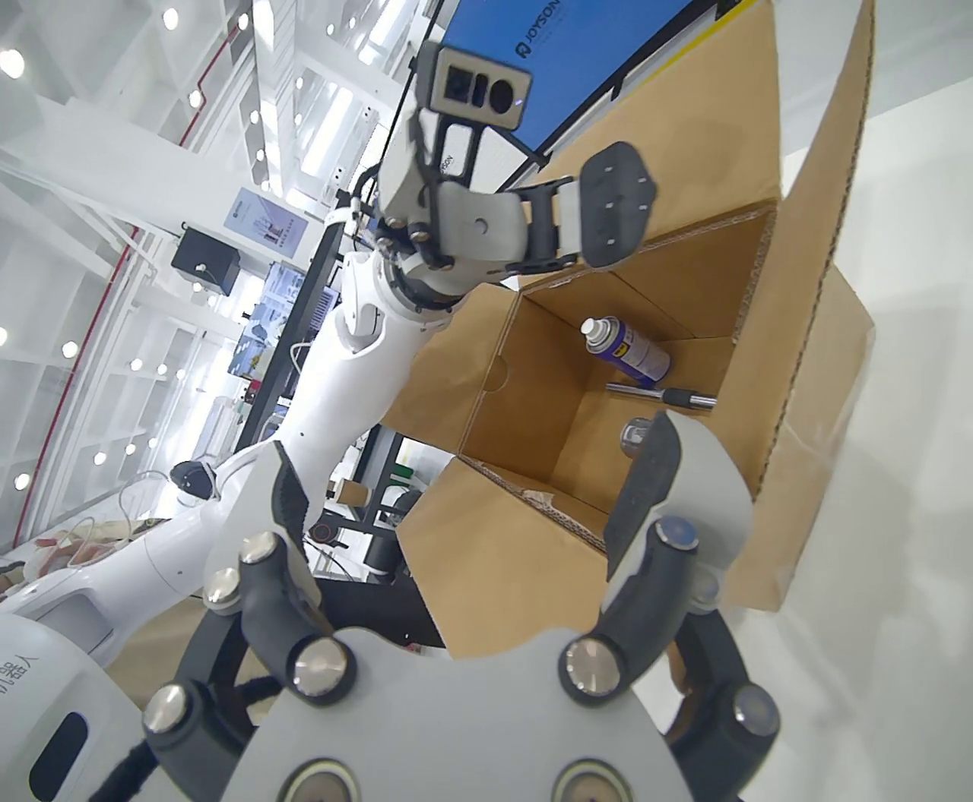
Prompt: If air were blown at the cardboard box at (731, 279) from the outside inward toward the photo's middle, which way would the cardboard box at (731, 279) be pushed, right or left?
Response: Left.

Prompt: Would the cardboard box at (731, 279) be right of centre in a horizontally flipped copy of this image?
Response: No.

